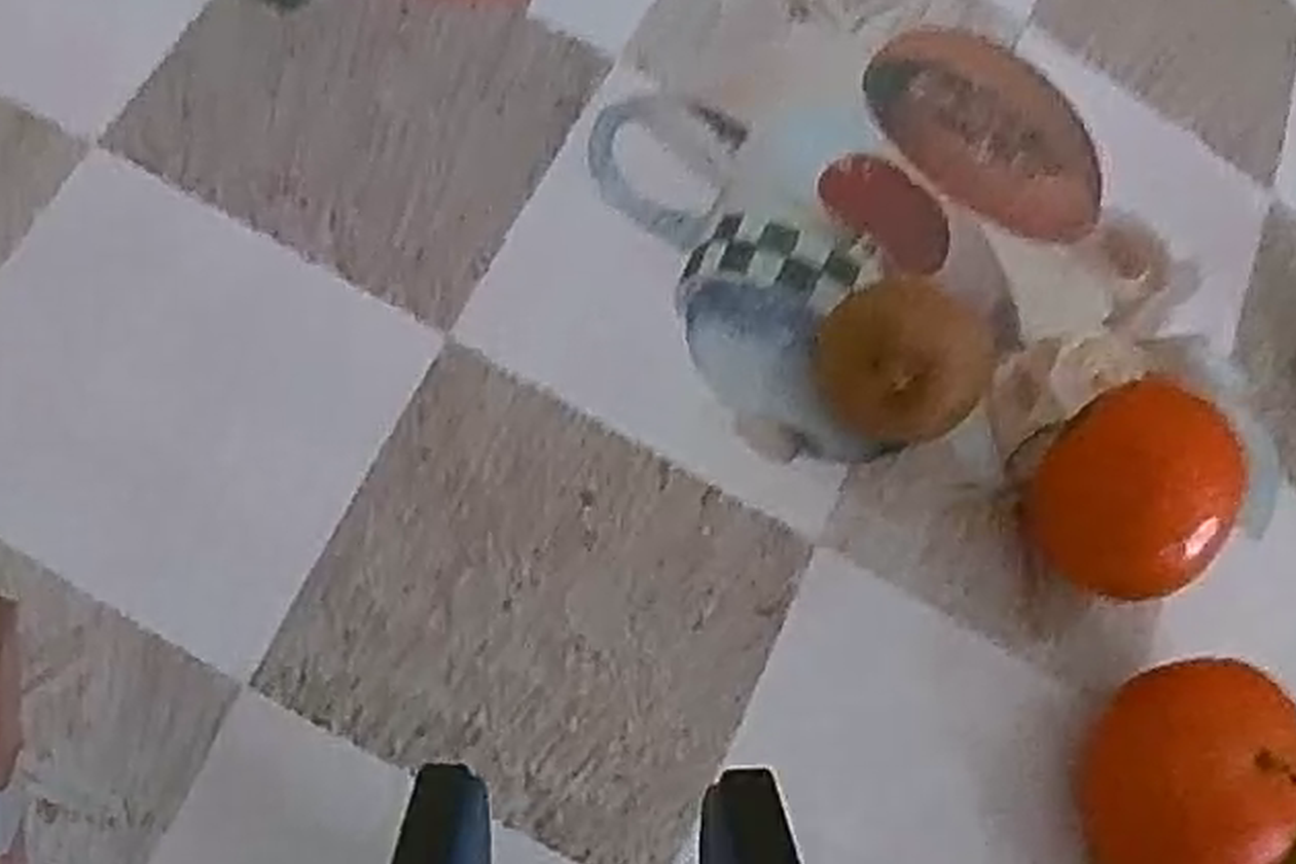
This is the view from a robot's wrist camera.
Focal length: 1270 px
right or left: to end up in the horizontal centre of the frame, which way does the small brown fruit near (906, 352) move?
left
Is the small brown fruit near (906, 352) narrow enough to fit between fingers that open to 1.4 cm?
No
